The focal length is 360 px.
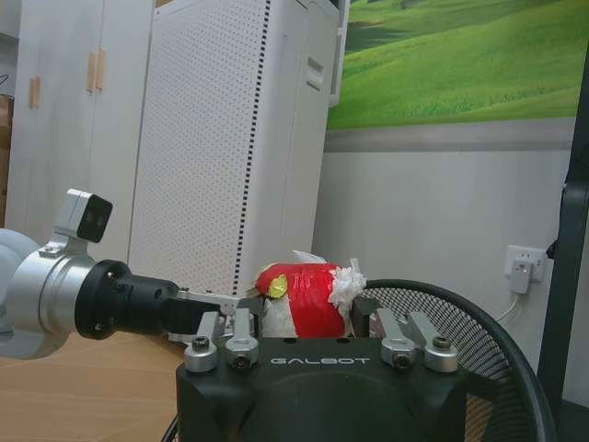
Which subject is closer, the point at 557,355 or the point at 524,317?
the point at 557,355

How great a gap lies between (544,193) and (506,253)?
0.585ft

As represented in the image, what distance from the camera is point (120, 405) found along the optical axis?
2.503ft

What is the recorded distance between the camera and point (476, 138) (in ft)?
3.335

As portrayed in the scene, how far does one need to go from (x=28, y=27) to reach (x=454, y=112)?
7.838ft

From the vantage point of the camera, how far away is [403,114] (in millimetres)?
1156

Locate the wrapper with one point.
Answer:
[305, 296]

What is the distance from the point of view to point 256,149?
858 mm

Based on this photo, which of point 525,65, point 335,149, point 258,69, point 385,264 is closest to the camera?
point 258,69

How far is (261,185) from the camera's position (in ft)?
2.845

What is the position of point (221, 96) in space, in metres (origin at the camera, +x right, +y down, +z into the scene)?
(-0.175, -0.331, 0.930)

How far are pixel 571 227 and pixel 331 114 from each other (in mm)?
863

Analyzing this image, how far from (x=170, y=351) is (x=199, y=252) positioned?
1.071ft

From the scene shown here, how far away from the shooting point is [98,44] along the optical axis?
1.471 metres

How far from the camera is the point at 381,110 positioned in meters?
1.203

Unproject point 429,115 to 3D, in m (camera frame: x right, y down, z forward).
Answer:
(0.432, -0.334, 1.102)

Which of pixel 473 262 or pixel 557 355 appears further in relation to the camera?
pixel 473 262

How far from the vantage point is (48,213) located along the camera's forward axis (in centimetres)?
178.0
